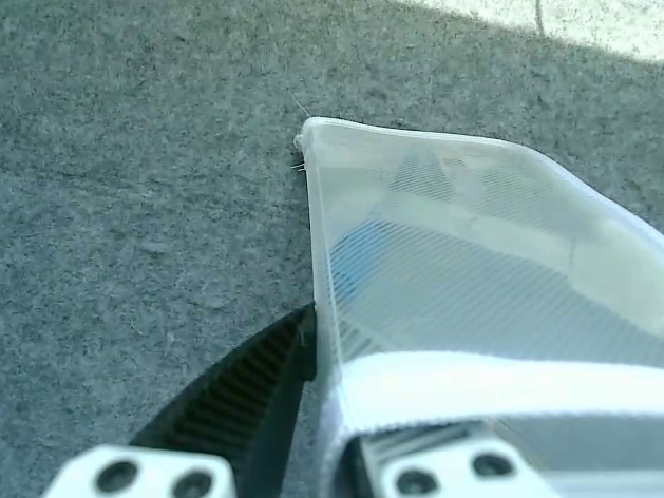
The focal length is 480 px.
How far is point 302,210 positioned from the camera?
0.280 metres

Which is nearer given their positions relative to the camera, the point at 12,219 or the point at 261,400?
the point at 261,400

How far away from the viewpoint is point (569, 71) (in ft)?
0.938

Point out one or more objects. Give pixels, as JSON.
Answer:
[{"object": "translucent white pouch", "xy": [470, 261]}]

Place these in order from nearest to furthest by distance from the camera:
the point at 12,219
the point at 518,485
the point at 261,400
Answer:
the point at 518,485
the point at 261,400
the point at 12,219

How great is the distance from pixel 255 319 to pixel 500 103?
19.2 cm

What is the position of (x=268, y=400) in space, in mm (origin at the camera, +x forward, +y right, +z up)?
(100, -13, -32)

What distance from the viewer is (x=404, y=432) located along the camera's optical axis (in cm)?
8.8

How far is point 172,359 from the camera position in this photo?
276 mm

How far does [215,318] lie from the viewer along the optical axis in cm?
27.7

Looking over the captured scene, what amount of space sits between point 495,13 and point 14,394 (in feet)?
1.172

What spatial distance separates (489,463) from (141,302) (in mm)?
240

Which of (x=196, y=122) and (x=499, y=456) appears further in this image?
(x=196, y=122)

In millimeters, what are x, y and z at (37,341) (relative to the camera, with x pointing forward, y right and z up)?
(273, -169, -53)

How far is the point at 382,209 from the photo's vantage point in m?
0.235

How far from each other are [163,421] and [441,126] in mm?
239

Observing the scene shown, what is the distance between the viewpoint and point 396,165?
255 millimetres

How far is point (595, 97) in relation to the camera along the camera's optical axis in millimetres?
287
